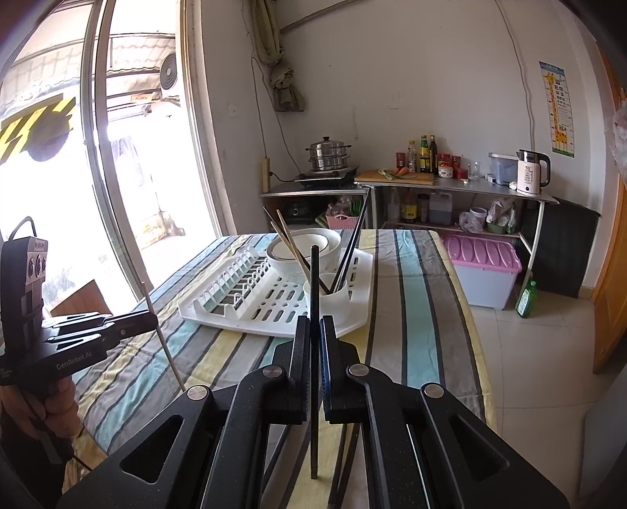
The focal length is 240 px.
What's the camera's distance to the surface at x=336, y=165?
[A] 1.42 m
[B] 0.85 m
A
For this image, determine the depth of the surface at x=404, y=405.
[A] 0.01 m
[B] 0.06 m
[C] 0.03 m
B
Now find how far the surface at x=404, y=405 is from the surface at x=154, y=217.
[A] 2.83 m
[B] 5.92 m
[C] 4.09 m
C
Of the surface at x=263, y=396 and the surface at x=365, y=109, which sits deeper in the scene?
[A] the surface at x=365, y=109
[B] the surface at x=263, y=396
A
In three-dimensional space, how far apart are the surface at x=406, y=158 and the surface at x=263, y=396?
[A] 1.69 m
[B] 0.77 m
A
The surface at x=406, y=158 and the surface at x=154, y=217: which of them is farther from the lens?
[A] the surface at x=406, y=158
[B] the surface at x=154, y=217
B
In this image, is the surface at x=222, y=73 over 2 m away from the camera?
[A] No
[B] Yes
A
